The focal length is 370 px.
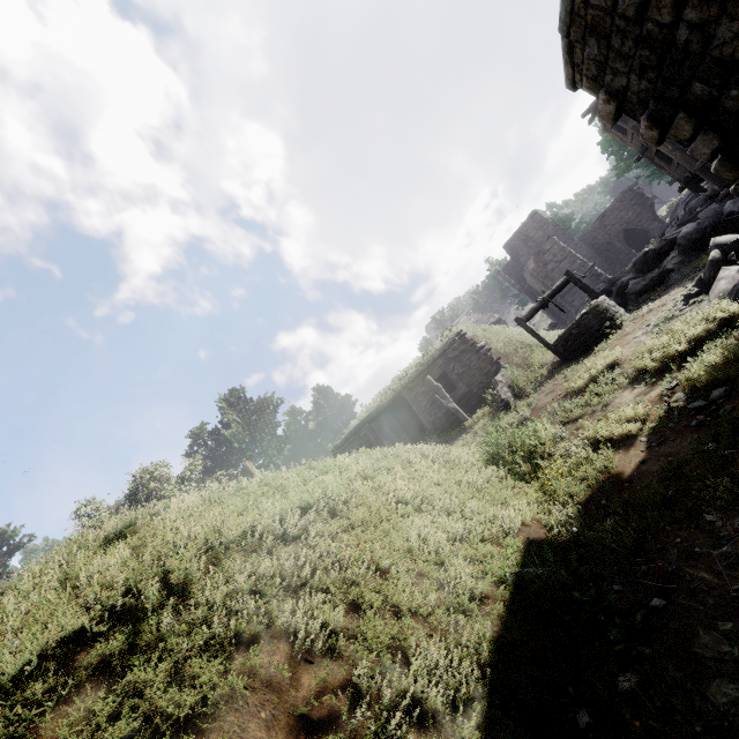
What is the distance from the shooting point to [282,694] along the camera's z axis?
2455 mm

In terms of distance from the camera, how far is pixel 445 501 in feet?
16.0

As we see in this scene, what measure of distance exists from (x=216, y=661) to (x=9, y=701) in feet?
3.55

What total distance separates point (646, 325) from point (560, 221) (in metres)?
38.8

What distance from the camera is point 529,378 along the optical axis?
11.9 meters

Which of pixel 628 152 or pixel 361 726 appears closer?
pixel 361 726

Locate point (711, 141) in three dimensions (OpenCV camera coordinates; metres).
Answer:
(4.92, -3.27, 5.30)

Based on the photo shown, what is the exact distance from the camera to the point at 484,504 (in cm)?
491

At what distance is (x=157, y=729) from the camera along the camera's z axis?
221 cm

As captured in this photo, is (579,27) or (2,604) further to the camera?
(579,27)

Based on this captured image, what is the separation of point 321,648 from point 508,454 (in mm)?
4799

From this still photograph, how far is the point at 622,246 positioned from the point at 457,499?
35521 millimetres

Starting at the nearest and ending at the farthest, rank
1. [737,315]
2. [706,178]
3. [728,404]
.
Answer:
[728,404] < [737,315] < [706,178]

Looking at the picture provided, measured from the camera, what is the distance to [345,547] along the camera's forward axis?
378cm

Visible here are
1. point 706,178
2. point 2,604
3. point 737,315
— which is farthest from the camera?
point 706,178

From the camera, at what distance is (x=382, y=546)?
3.78m

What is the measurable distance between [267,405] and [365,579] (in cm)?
3188

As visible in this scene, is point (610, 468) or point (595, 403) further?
point (595, 403)

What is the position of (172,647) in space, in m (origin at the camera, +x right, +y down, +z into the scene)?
(-1.35, 1.90, 2.53)

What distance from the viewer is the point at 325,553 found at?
3514mm

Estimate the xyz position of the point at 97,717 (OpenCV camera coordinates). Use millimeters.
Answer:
(-1598, 2046, 2172)

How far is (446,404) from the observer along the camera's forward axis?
500 inches

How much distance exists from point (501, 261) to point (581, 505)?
176ft
